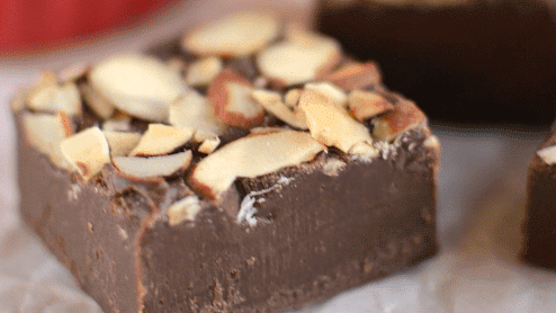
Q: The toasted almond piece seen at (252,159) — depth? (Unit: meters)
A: 0.136 m
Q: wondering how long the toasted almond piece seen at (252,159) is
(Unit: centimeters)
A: 1.2 cm
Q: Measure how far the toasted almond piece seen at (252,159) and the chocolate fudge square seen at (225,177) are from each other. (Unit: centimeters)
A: 0.3 cm
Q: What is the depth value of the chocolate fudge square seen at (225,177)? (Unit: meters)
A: 0.134 m
